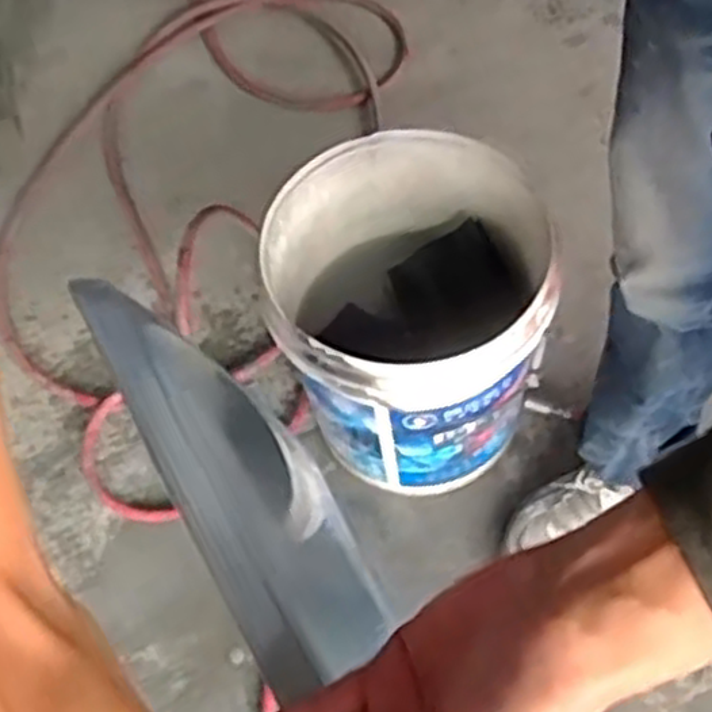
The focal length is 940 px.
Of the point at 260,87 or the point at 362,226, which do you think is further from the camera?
the point at 260,87

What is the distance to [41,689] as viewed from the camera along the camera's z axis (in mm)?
225

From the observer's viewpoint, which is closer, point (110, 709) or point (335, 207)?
point (110, 709)

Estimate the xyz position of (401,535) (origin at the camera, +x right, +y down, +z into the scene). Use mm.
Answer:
(58, 226, 1207)

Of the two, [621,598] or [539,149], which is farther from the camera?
[539,149]

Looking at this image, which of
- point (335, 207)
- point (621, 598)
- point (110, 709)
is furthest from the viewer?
point (335, 207)

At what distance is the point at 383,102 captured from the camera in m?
1.541

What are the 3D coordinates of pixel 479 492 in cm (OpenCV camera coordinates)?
(16.0, 17.4, 121.6)

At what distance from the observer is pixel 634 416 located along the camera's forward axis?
0.964 meters

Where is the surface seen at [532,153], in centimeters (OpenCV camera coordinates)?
(27.7, -31.7, 145.3)

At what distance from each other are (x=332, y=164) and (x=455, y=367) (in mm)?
291

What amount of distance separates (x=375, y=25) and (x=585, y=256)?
1.940 ft

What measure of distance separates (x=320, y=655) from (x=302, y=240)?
45.7 cm

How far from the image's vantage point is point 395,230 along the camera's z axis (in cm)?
116.8

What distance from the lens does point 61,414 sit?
1294 millimetres

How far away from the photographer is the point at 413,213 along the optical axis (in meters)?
1.151

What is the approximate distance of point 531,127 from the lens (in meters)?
1.484

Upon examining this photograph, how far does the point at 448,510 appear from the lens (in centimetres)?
121.3

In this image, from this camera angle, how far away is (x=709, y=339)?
2.953 feet

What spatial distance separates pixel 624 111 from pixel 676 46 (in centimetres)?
9.2

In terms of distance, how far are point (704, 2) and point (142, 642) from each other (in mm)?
943

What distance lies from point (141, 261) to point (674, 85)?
3.161 feet

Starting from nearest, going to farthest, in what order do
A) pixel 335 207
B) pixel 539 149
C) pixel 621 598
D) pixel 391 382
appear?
pixel 621 598, pixel 391 382, pixel 335 207, pixel 539 149
